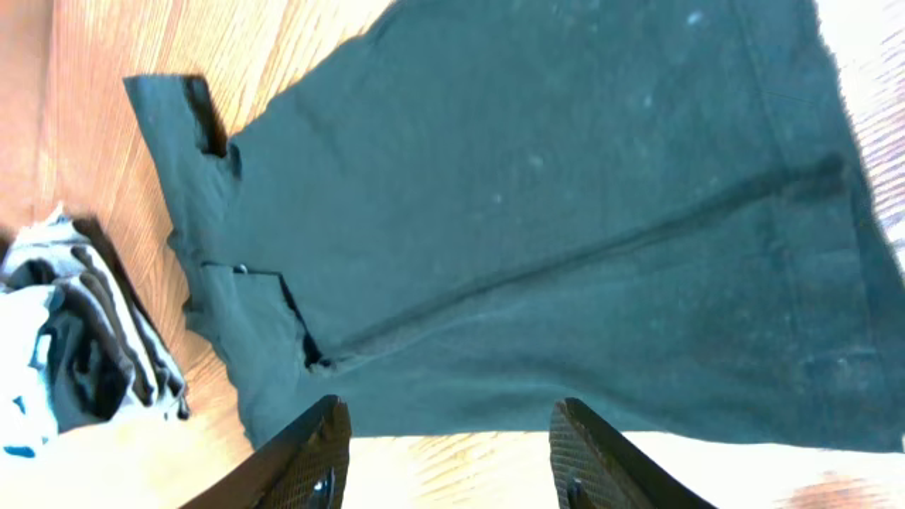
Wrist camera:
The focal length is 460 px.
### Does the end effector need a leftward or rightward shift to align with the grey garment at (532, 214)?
right

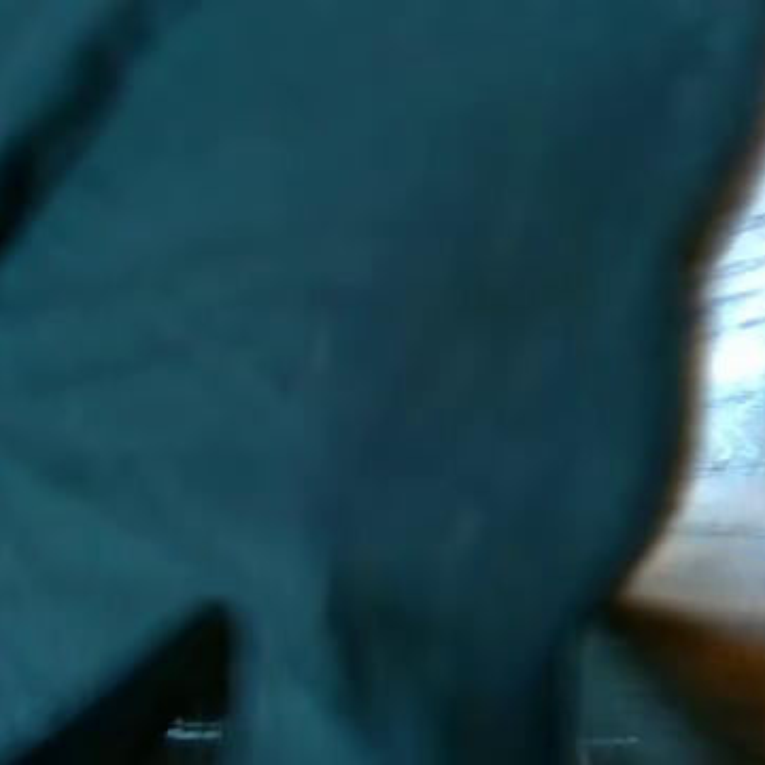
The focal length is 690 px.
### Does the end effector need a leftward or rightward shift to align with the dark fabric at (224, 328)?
left

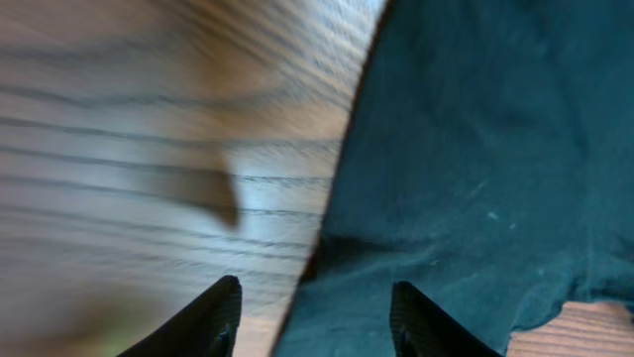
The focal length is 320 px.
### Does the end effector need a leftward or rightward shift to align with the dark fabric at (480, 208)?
right

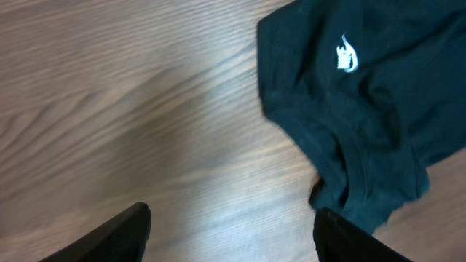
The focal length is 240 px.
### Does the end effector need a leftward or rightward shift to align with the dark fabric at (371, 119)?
right

